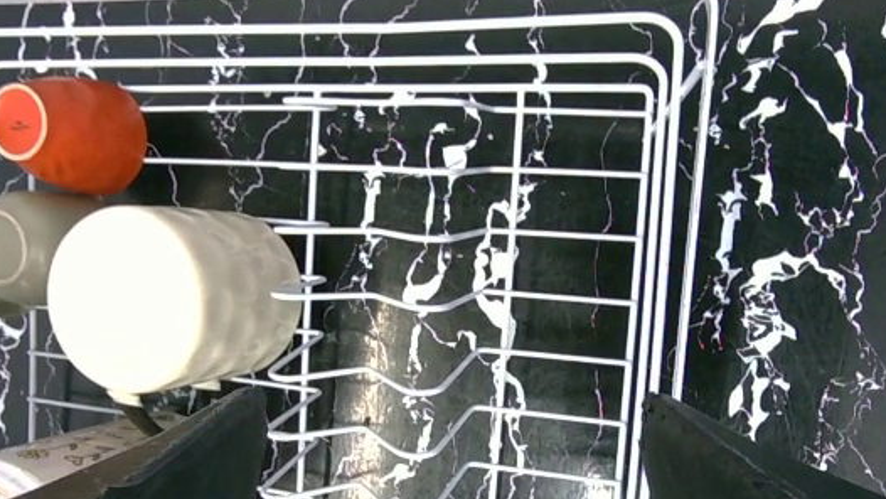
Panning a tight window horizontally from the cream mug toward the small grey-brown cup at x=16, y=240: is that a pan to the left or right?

left

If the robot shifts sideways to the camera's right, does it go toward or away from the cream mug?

away from

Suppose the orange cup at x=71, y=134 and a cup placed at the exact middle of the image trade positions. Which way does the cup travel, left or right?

left

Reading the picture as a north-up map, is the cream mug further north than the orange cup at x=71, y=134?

no

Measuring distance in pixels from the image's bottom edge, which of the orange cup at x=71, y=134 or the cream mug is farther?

the orange cup

